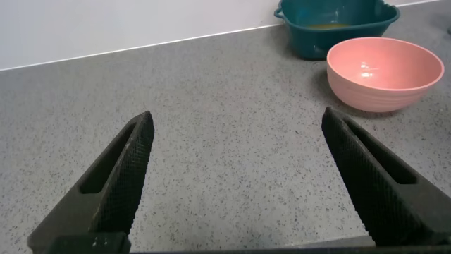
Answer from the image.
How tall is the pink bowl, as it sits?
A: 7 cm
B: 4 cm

A

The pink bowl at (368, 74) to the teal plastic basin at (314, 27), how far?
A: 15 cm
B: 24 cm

B

